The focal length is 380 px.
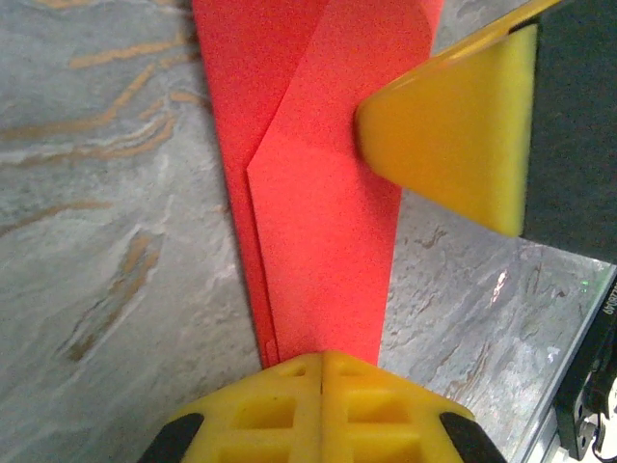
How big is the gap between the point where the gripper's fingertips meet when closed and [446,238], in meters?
0.062

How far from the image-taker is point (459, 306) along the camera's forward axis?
136mm

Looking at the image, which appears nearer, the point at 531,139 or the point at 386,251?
the point at 531,139

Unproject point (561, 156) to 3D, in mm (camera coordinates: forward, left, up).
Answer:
(61, -41, 12)

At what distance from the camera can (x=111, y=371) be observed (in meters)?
0.065

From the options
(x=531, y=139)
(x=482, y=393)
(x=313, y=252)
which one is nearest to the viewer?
(x=531, y=139)

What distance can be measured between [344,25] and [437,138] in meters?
0.034

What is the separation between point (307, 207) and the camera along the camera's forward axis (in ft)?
0.273

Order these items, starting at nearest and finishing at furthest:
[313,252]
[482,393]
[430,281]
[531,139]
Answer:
[531,139] < [313,252] < [430,281] < [482,393]

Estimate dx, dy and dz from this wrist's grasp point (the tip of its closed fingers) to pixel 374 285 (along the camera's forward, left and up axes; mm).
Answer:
(9, -15, 21)

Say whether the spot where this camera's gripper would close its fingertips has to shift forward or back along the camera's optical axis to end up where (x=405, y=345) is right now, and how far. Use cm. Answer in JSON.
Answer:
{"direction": "forward", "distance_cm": 2.6}

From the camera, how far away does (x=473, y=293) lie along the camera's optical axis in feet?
0.464

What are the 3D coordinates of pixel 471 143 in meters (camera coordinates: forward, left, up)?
(0.067, -0.028, 0.016)

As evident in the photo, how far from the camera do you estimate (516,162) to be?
0.064 m

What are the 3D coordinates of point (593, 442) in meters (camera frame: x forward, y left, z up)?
(0.246, -0.184, -0.138)

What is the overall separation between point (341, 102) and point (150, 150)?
0.141 ft

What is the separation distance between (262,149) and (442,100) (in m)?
0.035

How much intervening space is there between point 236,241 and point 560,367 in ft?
0.770

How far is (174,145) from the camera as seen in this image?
0.066 m

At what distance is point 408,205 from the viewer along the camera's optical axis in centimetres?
10.9

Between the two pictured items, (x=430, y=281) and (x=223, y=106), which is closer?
(x=223, y=106)

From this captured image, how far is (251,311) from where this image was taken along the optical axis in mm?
81

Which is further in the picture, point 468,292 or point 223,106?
point 468,292

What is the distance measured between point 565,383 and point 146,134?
27.0 centimetres

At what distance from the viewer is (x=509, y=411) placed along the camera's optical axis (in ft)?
0.600

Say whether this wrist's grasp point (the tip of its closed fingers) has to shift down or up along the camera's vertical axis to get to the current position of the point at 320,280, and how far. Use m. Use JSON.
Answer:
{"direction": "up", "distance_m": 0.024}
